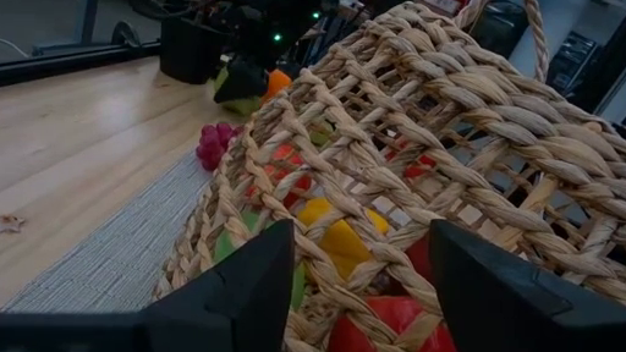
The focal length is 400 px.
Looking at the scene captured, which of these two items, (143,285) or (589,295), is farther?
(143,285)

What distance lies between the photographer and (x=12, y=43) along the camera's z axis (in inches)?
107.35

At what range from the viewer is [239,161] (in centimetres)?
19.0

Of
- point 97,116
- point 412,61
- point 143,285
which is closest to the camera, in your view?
point 412,61

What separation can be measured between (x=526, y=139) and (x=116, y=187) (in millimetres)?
355

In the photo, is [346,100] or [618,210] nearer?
[618,210]

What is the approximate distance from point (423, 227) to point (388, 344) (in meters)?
0.037

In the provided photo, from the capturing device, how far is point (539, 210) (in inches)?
4.66

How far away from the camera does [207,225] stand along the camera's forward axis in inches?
7.27

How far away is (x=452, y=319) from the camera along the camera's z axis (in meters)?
0.089

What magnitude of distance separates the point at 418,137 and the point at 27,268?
0.271 metres

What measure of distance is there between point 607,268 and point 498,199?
35mm

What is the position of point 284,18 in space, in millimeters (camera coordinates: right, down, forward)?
(-38, -208, 521)

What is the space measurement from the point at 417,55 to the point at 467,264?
0.333 ft

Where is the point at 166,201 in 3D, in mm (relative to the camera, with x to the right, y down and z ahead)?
(-140, 24, 388)

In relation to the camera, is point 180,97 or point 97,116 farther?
point 180,97

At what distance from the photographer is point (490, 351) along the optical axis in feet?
0.240

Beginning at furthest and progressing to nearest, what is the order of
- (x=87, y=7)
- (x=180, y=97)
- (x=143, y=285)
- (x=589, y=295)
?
(x=87, y=7) > (x=180, y=97) > (x=143, y=285) > (x=589, y=295)

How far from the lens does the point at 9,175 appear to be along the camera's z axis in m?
0.335

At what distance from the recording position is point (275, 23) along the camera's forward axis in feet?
1.719

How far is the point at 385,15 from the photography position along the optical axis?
0.188 metres

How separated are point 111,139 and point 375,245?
0.401m

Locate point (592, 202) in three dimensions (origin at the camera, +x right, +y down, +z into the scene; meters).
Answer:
(0.083, 0.008, 0.114)
